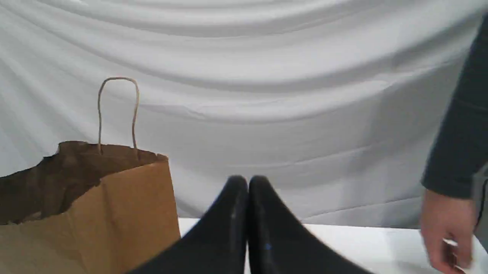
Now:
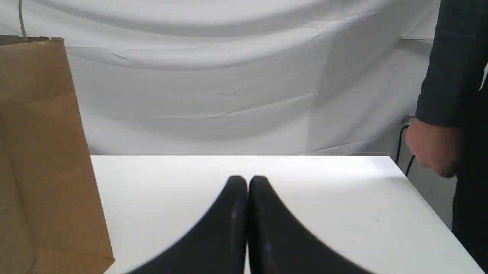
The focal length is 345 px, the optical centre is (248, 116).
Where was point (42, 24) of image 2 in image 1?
[131, 86]
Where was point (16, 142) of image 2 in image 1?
[129, 248]
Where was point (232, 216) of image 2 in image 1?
on the gripper
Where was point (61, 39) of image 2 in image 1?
[166, 158]
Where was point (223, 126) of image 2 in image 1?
[291, 175]
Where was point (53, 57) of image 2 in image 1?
[159, 174]
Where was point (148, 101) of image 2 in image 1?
[220, 152]
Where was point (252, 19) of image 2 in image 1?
[319, 75]
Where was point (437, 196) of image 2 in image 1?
out of view
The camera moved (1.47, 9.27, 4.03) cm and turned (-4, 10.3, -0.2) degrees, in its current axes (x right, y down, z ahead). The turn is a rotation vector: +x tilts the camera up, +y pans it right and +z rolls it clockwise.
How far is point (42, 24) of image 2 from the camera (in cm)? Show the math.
Match in image 1: (131, 86)
Lens distortion: small
With the camera's turn undone = (131, 86) rotated by (4, -10.3, 0.2) degrees = (55, 57)
Parallax in y = 57 - 24 = 33 px
Pixels from centre = 57 - 116 = -59 px
Depth = (focal length * move down - pixels from centre * move ahead) / parallax = (345 * 9.27 - (-59) * 4.03) / 33 = (3198.15 - (-237.77)) / 33 = 3435.92 / 33 = 104.1 cm
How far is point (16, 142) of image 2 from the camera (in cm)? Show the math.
Match in image 1: (129, 248)
Lens distortion: small
With the camera's turn undone = (129, 248) rotated by (4, -10.3, 0.2) degrees = (58, 230)
Parallax in y = 230 - 142 = 88 px
Pixels from centre = 230 - 116 = 114 px
Depth = (focal length * move down - pixels from centre * move ahead) / parallax = (345 * 9.27 - 114 * 4.03) / 88 = (3198.15 - 459.42) / 88 = 2738.73 / 88 = 31.1 cm
